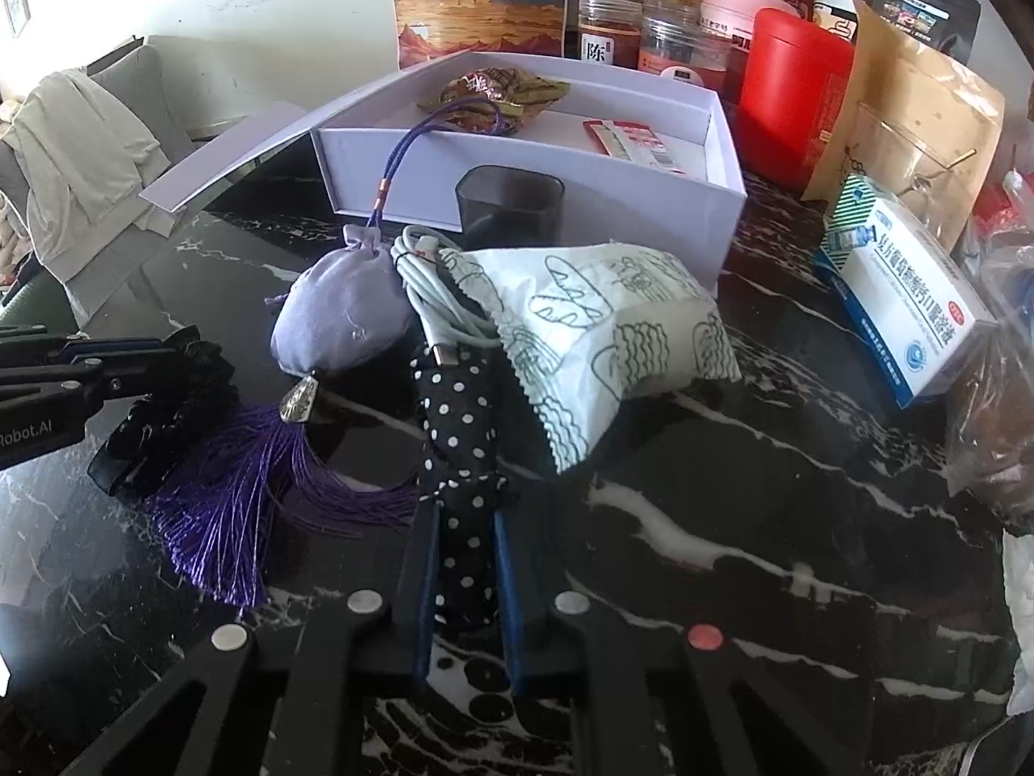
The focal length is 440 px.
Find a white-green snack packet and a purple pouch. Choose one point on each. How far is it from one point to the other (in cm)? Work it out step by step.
White-green snack packet: pixel (596, 325), depth: about 11.7 cm
Purple pouch: pixel (344, 312), depth: about 15.2 cm
Offset across the image: about 8.0 cm
Depth offset = 15.2 - 11.7 = 3.5 cm
Total distance = sqrt(offset across the image^2 + depth offset^2) = sqrt(8.0^2 + 3.5^2) = 8.7 cm
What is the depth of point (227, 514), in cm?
13.9
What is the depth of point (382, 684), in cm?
6.2
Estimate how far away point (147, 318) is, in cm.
21.4
